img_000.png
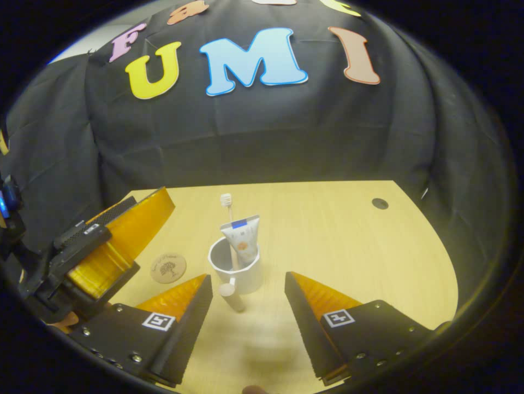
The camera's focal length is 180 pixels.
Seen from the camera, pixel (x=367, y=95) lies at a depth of 16 inches.
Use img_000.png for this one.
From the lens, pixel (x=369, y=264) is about 11 inches away.
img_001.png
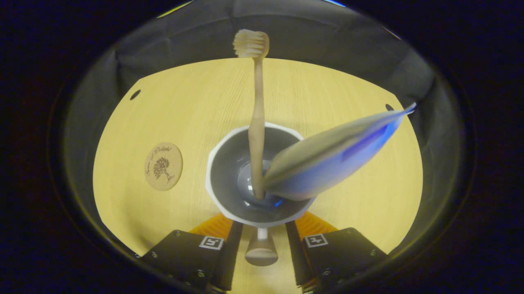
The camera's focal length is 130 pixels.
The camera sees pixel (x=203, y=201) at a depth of 6 inches.
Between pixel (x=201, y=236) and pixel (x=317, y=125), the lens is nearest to pixel (x=201, y=236).
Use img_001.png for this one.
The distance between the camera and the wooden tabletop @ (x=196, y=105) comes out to 9 inches.
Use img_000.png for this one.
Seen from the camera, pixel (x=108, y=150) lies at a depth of 26 inches.
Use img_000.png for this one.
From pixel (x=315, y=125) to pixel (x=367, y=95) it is 10 inches.
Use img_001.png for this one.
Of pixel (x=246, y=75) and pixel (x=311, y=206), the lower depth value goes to pixel (x=311, y=206).
